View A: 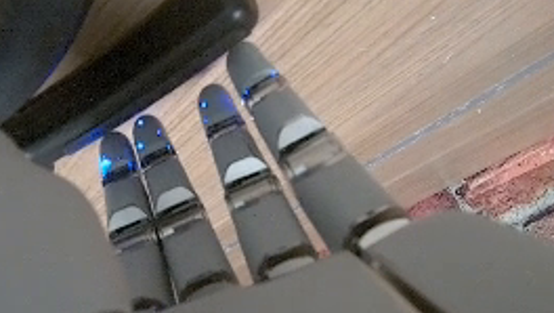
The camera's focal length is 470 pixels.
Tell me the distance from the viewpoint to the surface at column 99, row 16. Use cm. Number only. 14.6
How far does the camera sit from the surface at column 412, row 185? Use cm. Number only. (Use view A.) 56.5
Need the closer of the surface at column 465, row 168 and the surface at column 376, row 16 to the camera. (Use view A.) surface at column 376, row 16
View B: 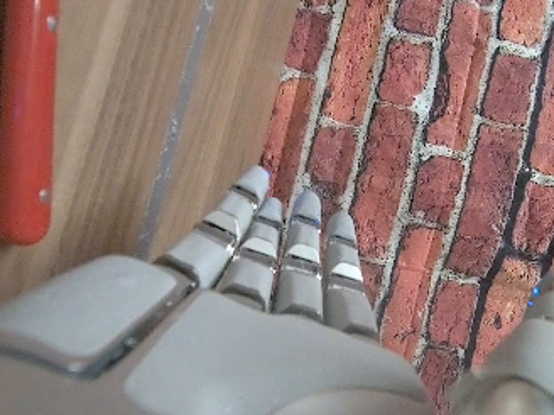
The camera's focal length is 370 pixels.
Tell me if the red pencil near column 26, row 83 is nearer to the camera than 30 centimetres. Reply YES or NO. YES.
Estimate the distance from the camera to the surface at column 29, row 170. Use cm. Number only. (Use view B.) 13.2
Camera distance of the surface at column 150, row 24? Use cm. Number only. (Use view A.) 15.4
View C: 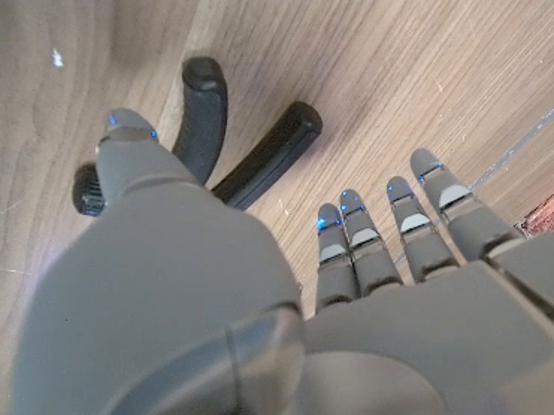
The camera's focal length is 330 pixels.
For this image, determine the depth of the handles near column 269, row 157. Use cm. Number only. 21.6
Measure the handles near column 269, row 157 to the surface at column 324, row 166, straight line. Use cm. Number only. 6.4
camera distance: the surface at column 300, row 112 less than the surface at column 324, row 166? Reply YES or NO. YES.
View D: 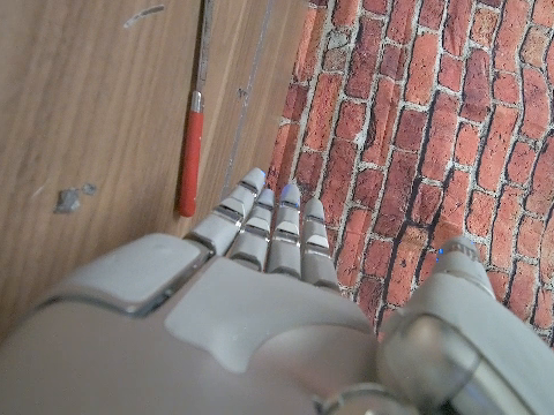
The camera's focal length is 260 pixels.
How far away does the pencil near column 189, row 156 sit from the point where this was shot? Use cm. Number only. 23.1
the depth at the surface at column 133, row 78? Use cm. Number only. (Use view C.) 17.5
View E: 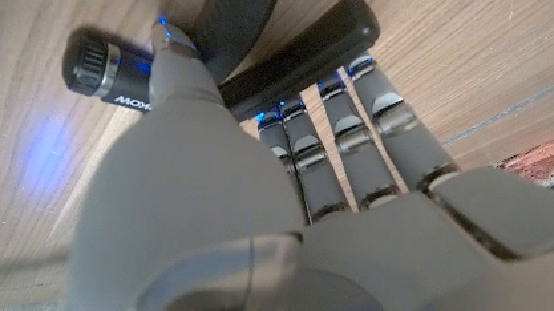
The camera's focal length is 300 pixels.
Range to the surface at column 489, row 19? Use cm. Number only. 14.1
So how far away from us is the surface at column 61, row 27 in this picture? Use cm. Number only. 10.4
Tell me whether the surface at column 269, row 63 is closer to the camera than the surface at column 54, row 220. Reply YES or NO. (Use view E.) YES.
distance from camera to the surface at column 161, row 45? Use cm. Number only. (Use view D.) 17.9
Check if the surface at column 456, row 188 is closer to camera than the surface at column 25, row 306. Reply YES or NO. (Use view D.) NO.
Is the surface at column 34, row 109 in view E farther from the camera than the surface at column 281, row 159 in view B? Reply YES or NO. NO.
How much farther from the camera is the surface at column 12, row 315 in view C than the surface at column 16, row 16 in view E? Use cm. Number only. 18.6
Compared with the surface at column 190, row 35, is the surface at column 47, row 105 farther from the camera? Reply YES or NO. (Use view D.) NO.
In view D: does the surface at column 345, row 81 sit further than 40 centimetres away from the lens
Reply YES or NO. YES.
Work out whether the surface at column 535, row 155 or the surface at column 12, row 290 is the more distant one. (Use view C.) surface at column 535, row 155
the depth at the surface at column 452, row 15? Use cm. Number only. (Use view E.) 13.4
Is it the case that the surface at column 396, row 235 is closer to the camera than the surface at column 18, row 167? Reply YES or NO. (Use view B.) NO.
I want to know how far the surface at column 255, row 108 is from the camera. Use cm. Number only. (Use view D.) 40.5
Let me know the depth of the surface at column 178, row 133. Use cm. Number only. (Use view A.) 23.0
